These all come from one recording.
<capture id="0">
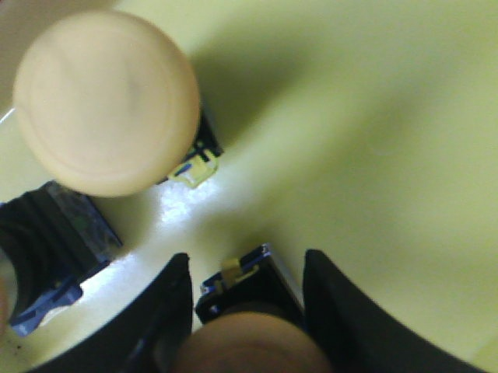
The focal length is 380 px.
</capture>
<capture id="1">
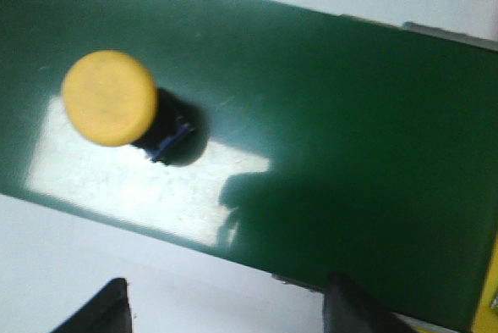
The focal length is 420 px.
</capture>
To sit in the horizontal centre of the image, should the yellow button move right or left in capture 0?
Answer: right
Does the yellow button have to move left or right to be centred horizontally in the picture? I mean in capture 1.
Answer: right
